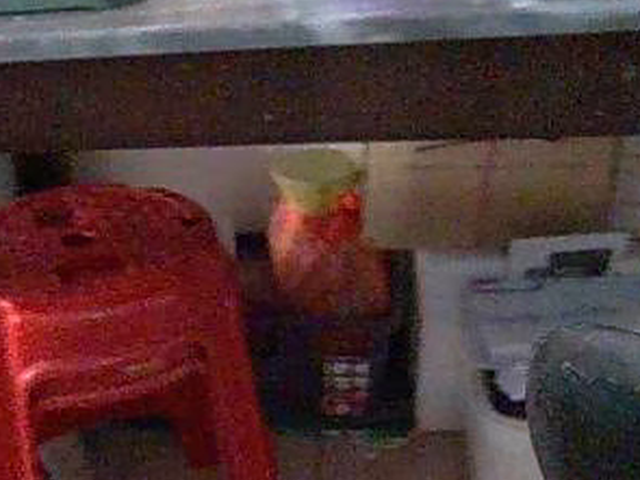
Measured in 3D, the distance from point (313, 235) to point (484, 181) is 235 mm.
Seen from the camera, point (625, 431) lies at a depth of 88 mm.
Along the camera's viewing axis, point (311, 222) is 1215 mm out.
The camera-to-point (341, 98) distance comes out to 628 mm.
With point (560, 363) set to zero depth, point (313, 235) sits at 1111 mm.
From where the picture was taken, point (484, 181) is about 1125 mm away.
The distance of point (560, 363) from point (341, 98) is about 537 mm.
